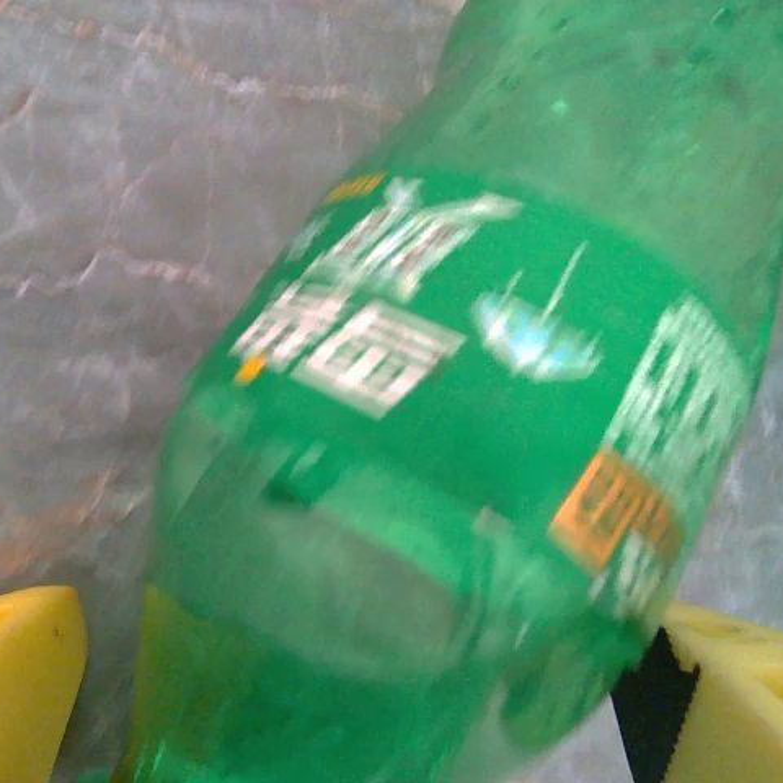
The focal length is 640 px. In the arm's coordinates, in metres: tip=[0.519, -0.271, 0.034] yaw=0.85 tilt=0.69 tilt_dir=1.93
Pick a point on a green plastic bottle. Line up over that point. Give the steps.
Green plastic bottle: pixel (449, 447)
Spot straight below the gripper: (339, 630)
Gap right in the image ≈ -0.006 m (as if seen from straight overhead; perspective puts the point's pixel right of the landing spot)
Gap up in the image ≈ 0.024 m
Image right, in the arm's axes = (cos(yaw), sin(yaw)) = (cos(0.85), sin(0.85)) = (0.660, 0.751)
Image up, in the arm's axes = (-sin(yaw), cos(yaw)) = (-0.751, 0.660)
Move = gap right × image right + gap up × image up = -0.006 × (0.660, 0.751) + 0.024 × (-0.751, 0.660) = (-0.022, 0.011) m
Target = tip + move = (0.519, -0.271) + (-0.022, 0.011) = (0.497, -0.260) m
Distance to move = √((-0.022)² + 0.011²) = 0.025 m
Lined up before the move (within 0.02 m)? 0.025 ≥ 0.02, so no
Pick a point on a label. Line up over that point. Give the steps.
Label: pixel (454, 330)
Spot straight below the gripper: (339, 630)
Gap right in the image ≈ -0.004 m
Gap up in the image ≈ 0.035 m
Image right, in the arm's axes = (cos(yaw), sin(yaw)) = (cos(0.85), sin(0.85)) = (0.660, 0.751)
Image up, in the arm's axes = (-sin(yaw), cos(yaw)) = (-0.751, 0.660)
Move = gap right × image right + gap up × image up = -0.004 × (0.660, 0.751) + 0.035 × (-0.751, 0.660) = (-0.029, 0.020) m
Target = tip + move = (0.519, -0.271) + (-0.029, 0.020) = (0.490, -0.251) m
Distance to move = √((-0.029)² + 0.020²) = 0.035 m
Lined up before the move (within 0.02 m)? 0.035 ≥ 0.02, so no
